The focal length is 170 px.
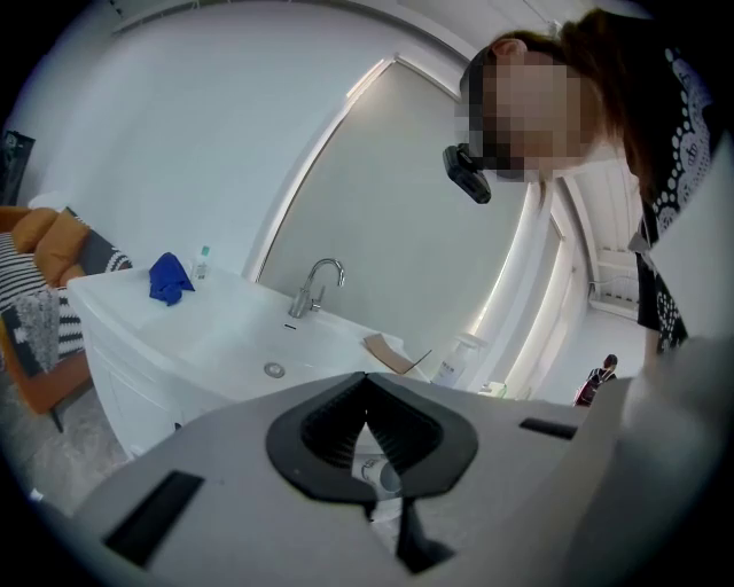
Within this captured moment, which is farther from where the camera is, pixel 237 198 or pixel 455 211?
pixel 455 211

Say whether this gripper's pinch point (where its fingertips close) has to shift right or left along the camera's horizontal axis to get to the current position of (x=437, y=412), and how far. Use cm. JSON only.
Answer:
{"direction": "right", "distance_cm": 2.2}

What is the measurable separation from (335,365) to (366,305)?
0.444 m

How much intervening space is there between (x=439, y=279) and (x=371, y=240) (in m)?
0.512

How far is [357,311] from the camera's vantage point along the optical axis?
3.090 feet

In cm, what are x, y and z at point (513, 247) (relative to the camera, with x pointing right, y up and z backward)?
(127.4, 36.1, -119.6)

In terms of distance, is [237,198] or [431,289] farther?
[431,289]

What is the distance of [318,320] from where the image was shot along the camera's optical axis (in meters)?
0.666

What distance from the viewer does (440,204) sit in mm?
941

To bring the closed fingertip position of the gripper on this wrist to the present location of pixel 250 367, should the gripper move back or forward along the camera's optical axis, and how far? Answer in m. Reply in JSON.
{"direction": "forward", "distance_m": 0.265}

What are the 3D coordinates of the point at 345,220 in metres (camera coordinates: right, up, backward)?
(-0.095, 0.343, -0.831)

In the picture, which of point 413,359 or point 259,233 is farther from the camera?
point 413,359

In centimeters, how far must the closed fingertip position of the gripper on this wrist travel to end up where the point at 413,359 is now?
116.8

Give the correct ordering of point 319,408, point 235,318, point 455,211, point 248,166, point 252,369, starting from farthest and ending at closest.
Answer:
point 455,211 > point 248,166 > point 235,318 > point 252,369 > point 319,408

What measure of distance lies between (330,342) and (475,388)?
1.335 meters

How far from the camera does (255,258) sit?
2.220ft

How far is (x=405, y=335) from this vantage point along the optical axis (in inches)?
42.09

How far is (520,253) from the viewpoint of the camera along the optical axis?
1135 mm

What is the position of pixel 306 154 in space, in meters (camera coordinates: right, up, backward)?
(-0.254, 0.594, -0.627)

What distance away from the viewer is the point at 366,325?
974mm

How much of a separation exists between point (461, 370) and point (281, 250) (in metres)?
0.860

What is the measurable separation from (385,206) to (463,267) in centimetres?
67.2

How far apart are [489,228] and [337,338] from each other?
128.1 cm

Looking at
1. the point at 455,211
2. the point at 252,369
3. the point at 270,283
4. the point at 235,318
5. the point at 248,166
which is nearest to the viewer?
the point at 252,369

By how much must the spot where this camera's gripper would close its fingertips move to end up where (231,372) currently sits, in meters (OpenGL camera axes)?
(-0.317, -0.139, -0.209)

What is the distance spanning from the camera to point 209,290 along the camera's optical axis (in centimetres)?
47.0

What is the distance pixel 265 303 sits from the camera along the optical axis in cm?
58.8
